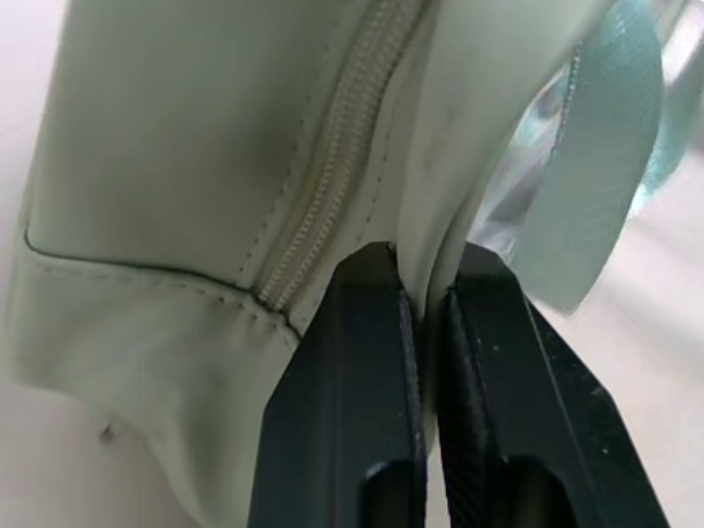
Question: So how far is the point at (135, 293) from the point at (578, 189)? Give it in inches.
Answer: 3.3

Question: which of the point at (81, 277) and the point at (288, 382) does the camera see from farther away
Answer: point at (81, 277)

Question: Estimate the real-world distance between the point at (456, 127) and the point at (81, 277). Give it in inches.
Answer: 3.0

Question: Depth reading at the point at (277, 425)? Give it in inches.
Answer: 2.5

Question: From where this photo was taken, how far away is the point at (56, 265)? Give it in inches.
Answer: 4.5

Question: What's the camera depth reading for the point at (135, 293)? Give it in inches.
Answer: 4.6

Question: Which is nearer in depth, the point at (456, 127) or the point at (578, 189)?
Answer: point at (456, 127)

